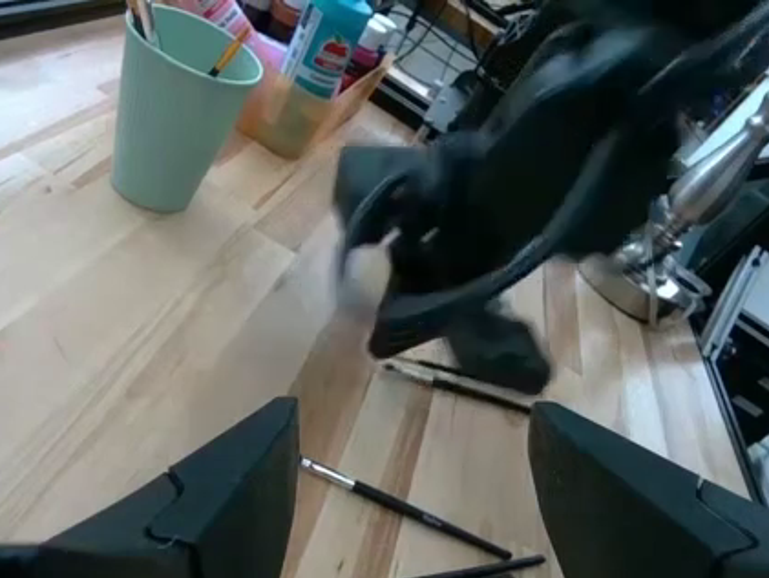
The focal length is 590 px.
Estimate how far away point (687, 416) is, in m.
0.582
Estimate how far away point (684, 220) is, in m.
0.653
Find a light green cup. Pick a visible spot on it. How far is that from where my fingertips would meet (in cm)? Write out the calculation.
Where the fingertips would meet: pixel (419, 437), depth ~ 11.0 cm
Light green cup: pixel (179, 108), depth ~ 33.7 cm
Forward = object depth - fingertip depth = 33.7 - 11.0 = 22.7 cm
Right of the fingertips ~ -11.6 cm
Down from the fingertips ~ -14.8 cm
Straight-line distance = sqrt(forward**2 + right**2 + down**2) = sqrt(22.7**2 + (-11.6)**2 + (-14.8)**2) = 29.5 cm
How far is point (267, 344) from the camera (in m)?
0.364
